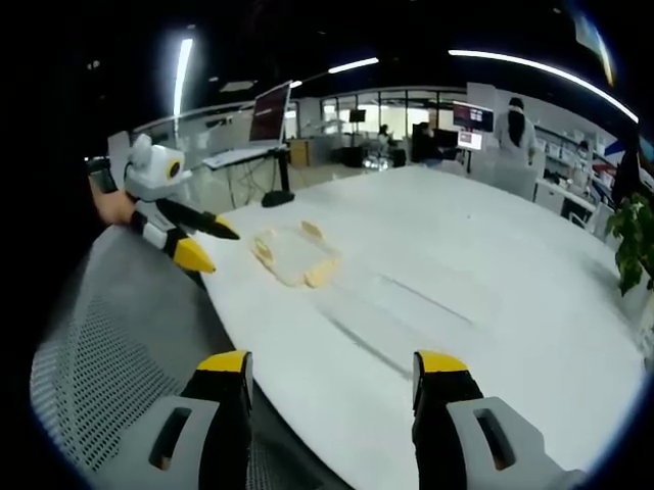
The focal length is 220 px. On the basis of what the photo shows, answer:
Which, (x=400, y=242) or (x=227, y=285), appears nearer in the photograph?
(x=227, y=285)

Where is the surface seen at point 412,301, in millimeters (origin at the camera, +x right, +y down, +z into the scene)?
(107, 66, 265)

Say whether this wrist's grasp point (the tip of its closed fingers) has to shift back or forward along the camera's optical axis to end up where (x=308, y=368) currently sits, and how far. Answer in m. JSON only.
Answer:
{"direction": "forward", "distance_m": 0.067}

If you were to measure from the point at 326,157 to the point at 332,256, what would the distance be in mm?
4827

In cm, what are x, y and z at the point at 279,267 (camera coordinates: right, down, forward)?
(-8.2, 2.6, 33.7)

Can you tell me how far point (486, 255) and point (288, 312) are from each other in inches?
14.65

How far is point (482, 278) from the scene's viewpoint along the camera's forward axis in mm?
290

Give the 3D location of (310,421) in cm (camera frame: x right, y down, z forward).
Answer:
(-1.8, 14.8, 14.6)

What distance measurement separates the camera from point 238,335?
226 millimetres

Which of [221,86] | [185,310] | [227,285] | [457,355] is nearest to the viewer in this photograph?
[457,355]

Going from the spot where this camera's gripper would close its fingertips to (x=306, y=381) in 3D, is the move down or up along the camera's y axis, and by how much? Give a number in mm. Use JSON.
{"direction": "down", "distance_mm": 70}

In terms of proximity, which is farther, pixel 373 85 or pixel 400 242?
pixel 373 85

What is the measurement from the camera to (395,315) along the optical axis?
0.25 meters

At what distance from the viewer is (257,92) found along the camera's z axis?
4.08 meters

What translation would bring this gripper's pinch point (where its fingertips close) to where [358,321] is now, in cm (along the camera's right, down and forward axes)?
(2.1, 2.7, 11.8)

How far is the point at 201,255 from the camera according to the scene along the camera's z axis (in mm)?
202

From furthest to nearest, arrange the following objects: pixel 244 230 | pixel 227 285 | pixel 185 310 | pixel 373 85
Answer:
1. pixel 373 85
2. pixel 244 230
3. pixel 227 285
4. pixel 185 310

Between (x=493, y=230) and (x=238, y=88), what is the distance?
19.127ft

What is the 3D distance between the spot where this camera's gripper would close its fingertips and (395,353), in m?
0.11

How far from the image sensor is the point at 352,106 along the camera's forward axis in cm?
468.3

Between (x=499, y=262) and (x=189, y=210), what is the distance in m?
0.53

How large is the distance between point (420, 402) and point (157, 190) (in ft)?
1.04

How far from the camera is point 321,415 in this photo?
15.0cm

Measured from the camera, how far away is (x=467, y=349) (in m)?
0.19

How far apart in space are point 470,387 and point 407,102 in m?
5.82

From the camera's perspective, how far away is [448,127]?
12.959 feet

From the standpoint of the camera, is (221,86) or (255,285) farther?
(221,86)
